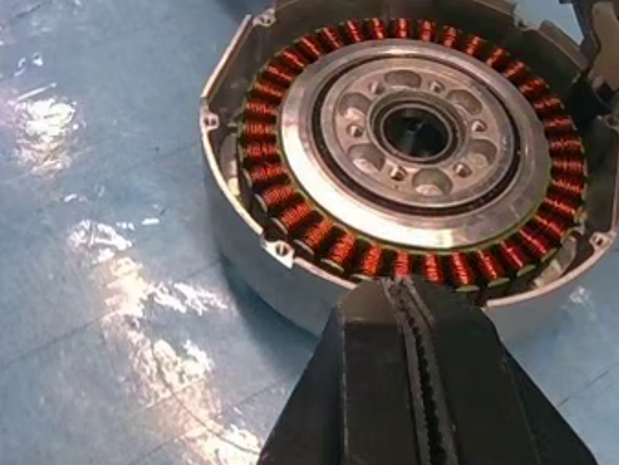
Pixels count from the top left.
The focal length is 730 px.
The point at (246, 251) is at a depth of 15 cm.
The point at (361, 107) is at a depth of 17 cm.
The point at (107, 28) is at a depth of 21 cm.
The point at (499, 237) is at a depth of 15 cm.
